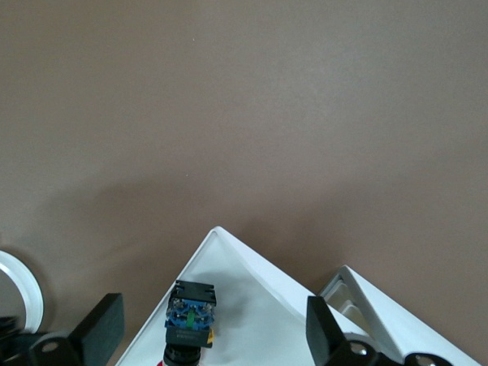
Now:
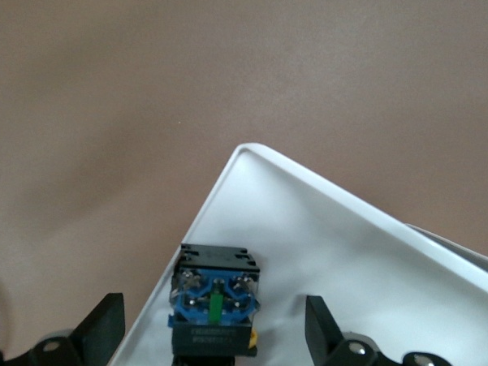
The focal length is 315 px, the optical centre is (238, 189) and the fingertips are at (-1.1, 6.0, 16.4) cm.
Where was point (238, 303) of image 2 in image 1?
[203, 318]
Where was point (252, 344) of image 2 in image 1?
[209, 341]
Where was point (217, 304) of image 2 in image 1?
[191, 318]
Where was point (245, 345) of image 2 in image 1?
[205, 341]
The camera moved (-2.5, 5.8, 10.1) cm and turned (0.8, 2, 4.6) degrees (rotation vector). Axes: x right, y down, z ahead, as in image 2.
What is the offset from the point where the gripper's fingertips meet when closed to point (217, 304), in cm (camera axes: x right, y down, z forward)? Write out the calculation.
In image 1: (191, 318)
Lens distortion: small, but the point shifts too little to triangulate reliably
Estimated depth: about 17.0 cm
Right of the camera = (x - centre x) * depth / focal length = (217 - 238) * 17.0 / 315 = -1.1 cm
Down from the camera = (y - centre y) * depth / focal length = (304 - 189) * 17.0 / 315 = 6.2 cm
From the fingertips = (right, down, depth) - fingertips = (-1.1, 6.2, 17.0) - (-1.1, 6.0, 16.4) = (0.0, 0.2, 0.6) cm
Would closing now pinch that exact spot? maybe
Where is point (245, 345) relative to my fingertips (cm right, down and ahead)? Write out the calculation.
In image 1: (205, 341)
Lens distortion: small, but the point shifts too little to triangulate reliably
Estimated depth: about 17.1 cm
Right of the camera = (x - centre x) * depth / focal length = (245 - 238) * 17.1 / 315 = 0.4 cm
Down from the camera = (y - centre y) * depth / focal length = (345 - 189) * 17.1 / 315 = 8.5 cm
From the fingertips = (right, down, depth) - fingertips = (0.4, 8.5, 17.1) - (-1.1, 6.0, 16.4) = (1.5, 2.5, 0.7) cm
Would closing now pinch that exact spot? no
